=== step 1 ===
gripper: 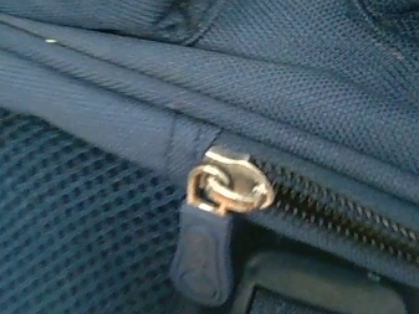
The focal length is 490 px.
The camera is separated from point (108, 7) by 9.2 cm.
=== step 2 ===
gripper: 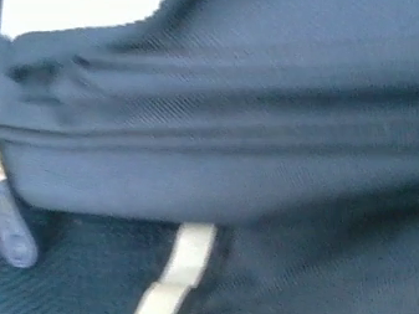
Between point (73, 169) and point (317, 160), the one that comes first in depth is point (317, 160).
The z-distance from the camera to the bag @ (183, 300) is 13.4 cm.
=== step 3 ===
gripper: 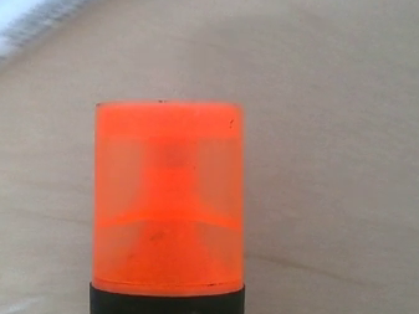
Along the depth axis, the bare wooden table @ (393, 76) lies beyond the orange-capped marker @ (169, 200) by 3.9 cm.
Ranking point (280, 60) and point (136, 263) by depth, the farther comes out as point (280, 60).
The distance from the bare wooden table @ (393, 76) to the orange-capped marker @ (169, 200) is 6.6 cm.
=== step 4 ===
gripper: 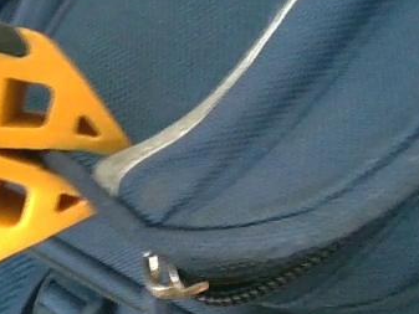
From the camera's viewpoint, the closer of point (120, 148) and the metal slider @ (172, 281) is the metal slider @ (172, 281).
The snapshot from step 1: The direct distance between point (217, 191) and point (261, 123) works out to 1.4 cm.
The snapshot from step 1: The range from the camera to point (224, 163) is 8.5 cm.
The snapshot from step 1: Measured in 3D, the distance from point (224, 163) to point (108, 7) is 3.7 cm.
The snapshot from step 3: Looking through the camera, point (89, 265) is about 11.6 cm away.
